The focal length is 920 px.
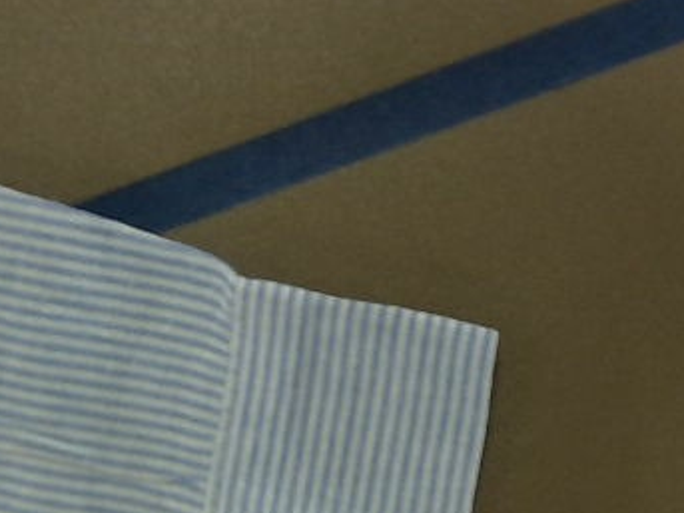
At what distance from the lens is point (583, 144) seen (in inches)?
6.41

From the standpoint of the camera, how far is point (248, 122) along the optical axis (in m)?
0.163

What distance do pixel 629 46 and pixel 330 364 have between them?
74mm

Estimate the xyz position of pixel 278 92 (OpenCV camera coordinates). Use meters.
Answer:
(-0.011, -0.028, 0.163)

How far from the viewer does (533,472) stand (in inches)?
6.30

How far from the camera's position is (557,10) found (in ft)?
0.538

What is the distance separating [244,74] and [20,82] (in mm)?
40

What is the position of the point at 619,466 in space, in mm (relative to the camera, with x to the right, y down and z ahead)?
(48, 36, 160)

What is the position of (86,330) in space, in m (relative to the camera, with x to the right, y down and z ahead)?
(-0.045, 0.013, 0.158)

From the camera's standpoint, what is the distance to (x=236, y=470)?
155 mm

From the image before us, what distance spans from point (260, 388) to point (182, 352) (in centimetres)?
1.5

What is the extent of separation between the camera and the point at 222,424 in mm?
156

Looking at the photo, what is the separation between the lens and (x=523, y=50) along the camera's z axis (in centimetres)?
16.4

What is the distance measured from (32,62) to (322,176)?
0.055 m

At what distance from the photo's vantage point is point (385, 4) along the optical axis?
6.46 inches

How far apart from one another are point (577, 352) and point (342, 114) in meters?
0.058

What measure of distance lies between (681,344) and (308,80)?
7.8 cm

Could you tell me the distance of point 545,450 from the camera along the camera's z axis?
0.160m
